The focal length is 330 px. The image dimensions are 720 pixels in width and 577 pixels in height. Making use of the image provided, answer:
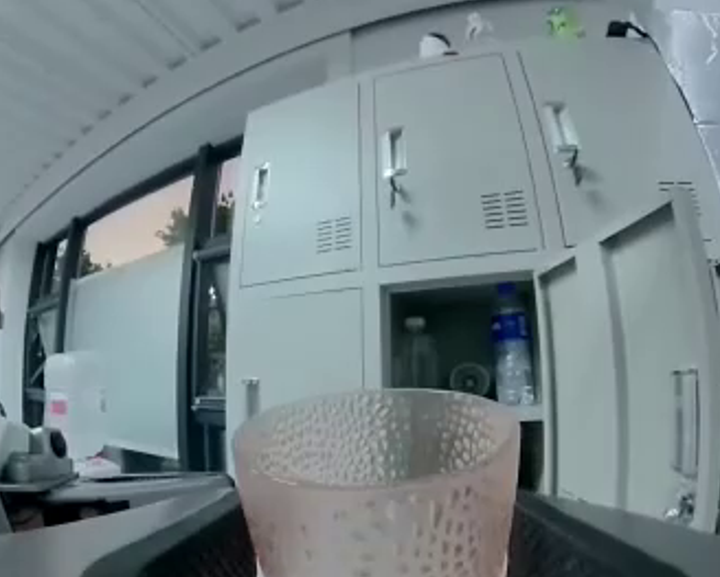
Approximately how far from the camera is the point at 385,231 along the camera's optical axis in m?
0.556

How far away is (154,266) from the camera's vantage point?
1.917 metres

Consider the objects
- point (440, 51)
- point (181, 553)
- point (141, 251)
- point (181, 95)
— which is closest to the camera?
point (181, 553)

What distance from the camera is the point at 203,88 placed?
156.0cm

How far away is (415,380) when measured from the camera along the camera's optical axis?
629 mm

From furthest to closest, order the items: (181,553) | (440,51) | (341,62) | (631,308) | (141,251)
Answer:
(141,251)
(341,62)
(440,51)
(631,308)
(181,553)

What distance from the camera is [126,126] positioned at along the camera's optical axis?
5.849ft

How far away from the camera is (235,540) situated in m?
0.067

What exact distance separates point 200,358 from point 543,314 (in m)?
1.608

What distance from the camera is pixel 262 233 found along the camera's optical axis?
0.651 metres

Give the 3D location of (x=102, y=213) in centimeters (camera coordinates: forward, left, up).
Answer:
(237.7, 212.2, 66.5)

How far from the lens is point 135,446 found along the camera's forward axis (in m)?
1.681

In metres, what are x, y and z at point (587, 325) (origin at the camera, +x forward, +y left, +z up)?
(0.334, -0.263, -0.038)

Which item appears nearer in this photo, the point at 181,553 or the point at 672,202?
the point at 181,553

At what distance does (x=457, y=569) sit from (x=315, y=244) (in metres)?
0.571

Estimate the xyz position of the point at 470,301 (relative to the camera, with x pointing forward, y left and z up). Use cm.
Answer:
(72.6, -25.1, -2.7)

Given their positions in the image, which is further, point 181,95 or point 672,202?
point 181,95

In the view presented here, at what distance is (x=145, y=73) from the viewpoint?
162.9cm

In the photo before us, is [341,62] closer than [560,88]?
No

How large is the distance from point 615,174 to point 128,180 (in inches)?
107.75

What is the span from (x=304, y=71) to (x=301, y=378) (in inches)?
58.47

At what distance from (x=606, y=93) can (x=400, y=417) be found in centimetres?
68.4

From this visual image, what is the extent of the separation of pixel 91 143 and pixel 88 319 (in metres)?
1.279
